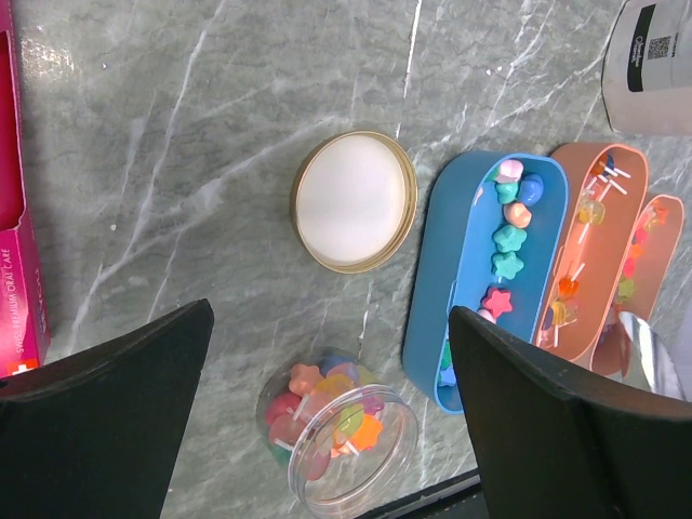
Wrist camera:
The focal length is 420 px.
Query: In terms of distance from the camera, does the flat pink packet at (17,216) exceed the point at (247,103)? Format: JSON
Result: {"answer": false}
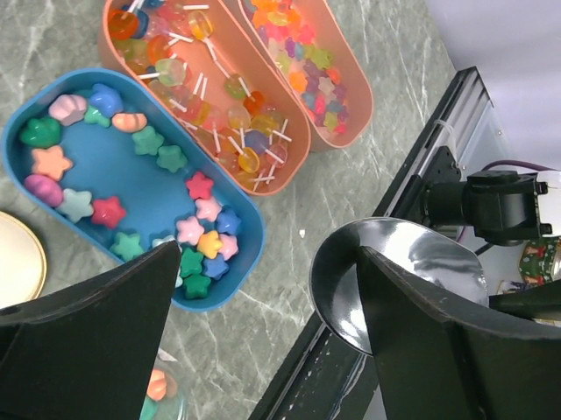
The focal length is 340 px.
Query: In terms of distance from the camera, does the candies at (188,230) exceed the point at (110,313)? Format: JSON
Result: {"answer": true}
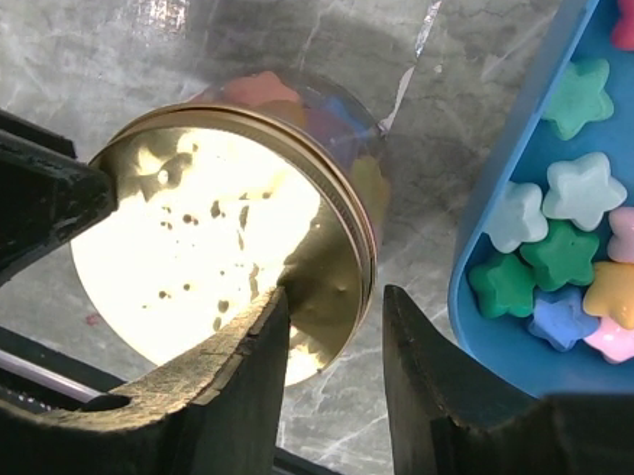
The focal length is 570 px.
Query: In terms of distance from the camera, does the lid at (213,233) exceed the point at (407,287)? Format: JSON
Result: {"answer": false}
